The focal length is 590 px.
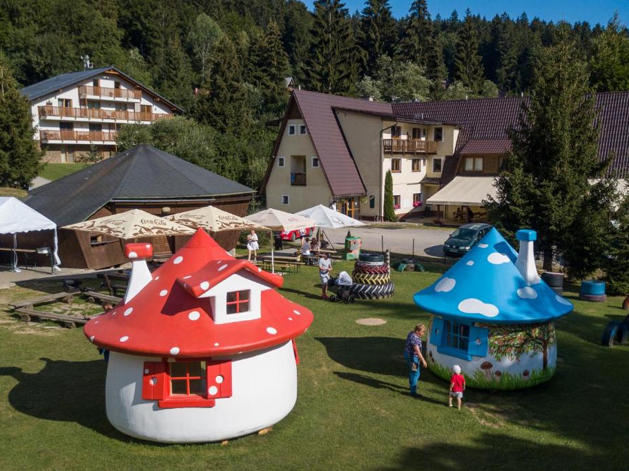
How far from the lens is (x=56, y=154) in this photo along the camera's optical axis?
60.3 meters

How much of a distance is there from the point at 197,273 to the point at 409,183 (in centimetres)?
3874

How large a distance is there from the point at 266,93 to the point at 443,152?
31168mm

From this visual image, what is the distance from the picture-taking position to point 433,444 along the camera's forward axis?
10496mm

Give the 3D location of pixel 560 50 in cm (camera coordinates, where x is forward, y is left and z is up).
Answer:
(2575, -1088, 817)

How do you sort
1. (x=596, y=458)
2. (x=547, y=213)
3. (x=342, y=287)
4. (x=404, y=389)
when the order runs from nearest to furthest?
(x=596, y=458)
(x=404, y=389)
(x=342, y=287)
(x=547, y=213)

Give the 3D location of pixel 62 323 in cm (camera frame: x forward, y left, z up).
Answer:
(1732, 737, -259)

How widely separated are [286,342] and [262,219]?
1446 cm

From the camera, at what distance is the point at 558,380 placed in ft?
45.1

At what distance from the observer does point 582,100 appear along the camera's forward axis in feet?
84.2

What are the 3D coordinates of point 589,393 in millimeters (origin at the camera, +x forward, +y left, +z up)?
(12937, -6099, -3509)

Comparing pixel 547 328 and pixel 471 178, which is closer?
pixel 547 328

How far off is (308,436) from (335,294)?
451 inches

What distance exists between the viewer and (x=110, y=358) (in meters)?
10.7

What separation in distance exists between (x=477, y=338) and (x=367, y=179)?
33486 millimetres

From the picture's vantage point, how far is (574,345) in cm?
1649

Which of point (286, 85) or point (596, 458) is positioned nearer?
point (596, 458)

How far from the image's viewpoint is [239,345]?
32.4ft

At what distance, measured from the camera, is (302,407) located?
473 inches

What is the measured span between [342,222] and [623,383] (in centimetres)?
1625

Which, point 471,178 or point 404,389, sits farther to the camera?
point 471,178

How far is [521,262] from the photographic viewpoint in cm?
1394

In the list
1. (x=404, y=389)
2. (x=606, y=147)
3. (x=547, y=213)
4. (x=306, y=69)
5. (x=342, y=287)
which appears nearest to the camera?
(x=404, y=389)
